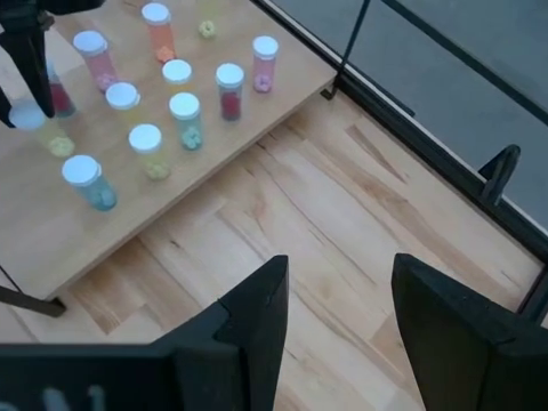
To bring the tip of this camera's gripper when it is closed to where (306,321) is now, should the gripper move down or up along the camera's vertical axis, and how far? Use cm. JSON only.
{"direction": "down", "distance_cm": 10.2}

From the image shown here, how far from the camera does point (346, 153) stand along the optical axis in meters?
0.47

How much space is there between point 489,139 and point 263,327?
1802 mm

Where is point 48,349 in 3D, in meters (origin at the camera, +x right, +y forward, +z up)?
(-0.022, 0.037, -0.014)

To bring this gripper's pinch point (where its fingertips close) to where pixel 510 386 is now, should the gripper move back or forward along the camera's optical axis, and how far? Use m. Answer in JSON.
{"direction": "back", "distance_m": 0.058}

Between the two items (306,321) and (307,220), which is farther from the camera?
(307,220)

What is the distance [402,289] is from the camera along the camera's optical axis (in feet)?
0.30

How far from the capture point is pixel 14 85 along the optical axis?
46.8cm

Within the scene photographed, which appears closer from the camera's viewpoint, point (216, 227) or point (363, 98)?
point (216, 227)

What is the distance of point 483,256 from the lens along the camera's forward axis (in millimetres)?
432

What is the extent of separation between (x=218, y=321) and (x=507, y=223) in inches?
18.92

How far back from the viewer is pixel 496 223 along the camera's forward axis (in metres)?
0.45

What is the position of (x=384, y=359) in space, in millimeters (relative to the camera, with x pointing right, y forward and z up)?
(114, 373, -159)

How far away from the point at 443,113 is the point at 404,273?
1732 mm

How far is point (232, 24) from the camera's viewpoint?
48.6 cm

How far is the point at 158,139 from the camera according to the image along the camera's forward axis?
1.082 ft

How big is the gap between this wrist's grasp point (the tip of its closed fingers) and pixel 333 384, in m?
0.30

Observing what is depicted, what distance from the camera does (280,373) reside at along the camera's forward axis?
360 millimetres

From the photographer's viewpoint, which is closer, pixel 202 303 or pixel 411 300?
pixel 411 300

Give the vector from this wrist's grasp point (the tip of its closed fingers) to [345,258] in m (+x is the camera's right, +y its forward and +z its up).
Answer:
(0.061, 0.307, -0.042)

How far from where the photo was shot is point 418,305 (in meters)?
0.08

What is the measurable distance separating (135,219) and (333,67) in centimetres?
31.2

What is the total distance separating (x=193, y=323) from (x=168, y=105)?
1.289 ft

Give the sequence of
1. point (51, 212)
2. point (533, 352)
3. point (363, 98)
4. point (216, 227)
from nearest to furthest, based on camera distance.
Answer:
point (533, 352)
point (51, 212)
point (216, 227)
point (363, 98)

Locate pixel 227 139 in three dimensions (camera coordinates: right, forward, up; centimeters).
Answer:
(-4.9, 41.1, 7.2)

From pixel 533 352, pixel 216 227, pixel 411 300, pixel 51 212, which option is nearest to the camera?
pixel 533 352

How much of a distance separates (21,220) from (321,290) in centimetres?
29.3
